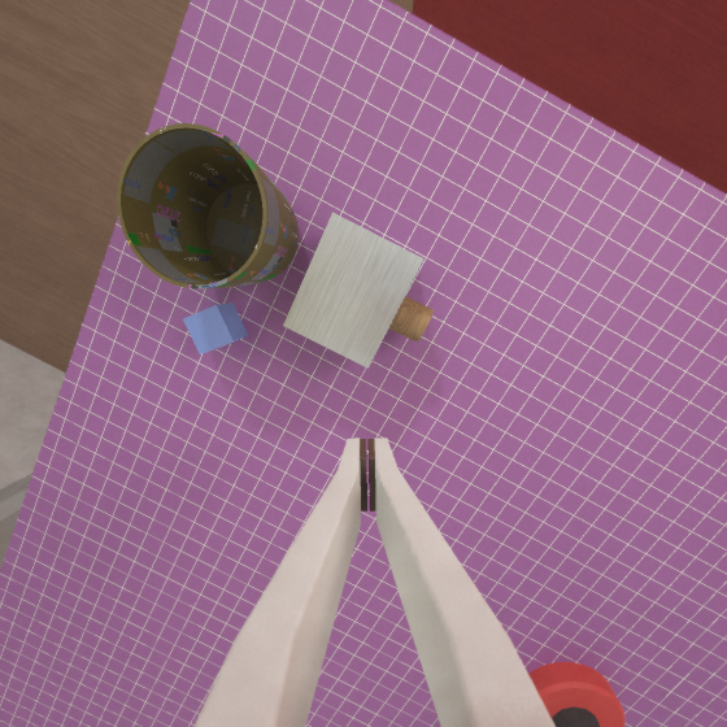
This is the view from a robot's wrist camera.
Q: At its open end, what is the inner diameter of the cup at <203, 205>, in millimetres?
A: 77 millimeters
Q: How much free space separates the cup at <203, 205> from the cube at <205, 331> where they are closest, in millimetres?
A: 17 millimeters
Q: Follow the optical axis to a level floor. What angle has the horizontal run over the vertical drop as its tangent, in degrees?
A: 13°
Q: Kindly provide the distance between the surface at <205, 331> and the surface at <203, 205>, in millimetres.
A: 91 millimeters
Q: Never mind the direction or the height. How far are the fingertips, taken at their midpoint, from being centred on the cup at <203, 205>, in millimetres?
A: 144 millimeters
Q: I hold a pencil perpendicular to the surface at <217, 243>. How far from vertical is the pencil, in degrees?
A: 1°
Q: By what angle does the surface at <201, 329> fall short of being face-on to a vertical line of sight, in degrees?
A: 0°
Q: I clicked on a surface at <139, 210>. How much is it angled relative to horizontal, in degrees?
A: 89°
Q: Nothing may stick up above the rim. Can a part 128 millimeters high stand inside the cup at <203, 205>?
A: no
